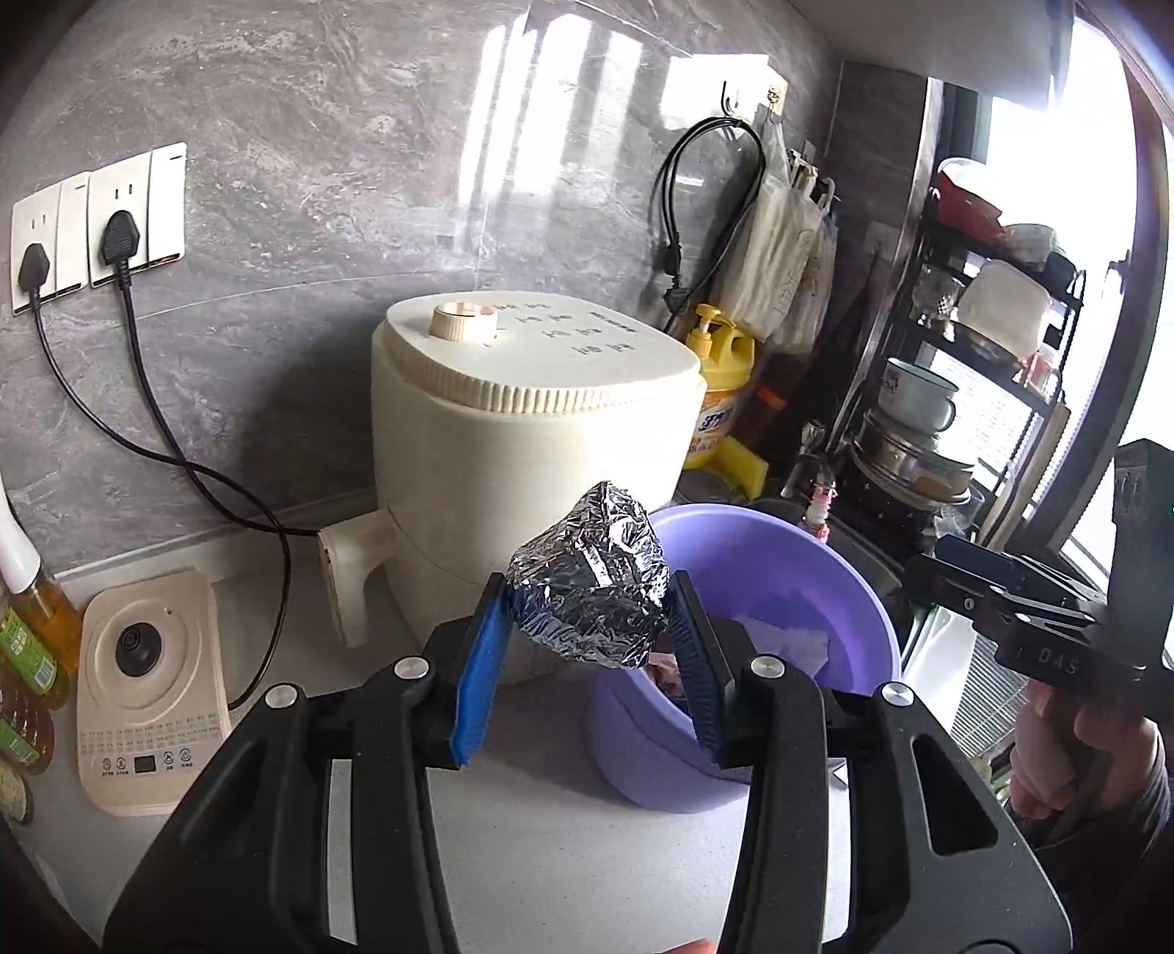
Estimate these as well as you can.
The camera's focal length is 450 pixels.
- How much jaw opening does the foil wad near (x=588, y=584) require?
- Approximately 44 mm.
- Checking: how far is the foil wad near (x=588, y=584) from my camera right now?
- The camera is 114 mm from the foil wad near (x=588, y=584).
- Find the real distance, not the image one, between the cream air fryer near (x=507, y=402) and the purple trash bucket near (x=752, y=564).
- Somewhere around 224 mm.
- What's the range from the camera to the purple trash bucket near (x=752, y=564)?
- 317 mm or so.
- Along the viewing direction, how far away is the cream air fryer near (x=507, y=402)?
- That's 197 mm.
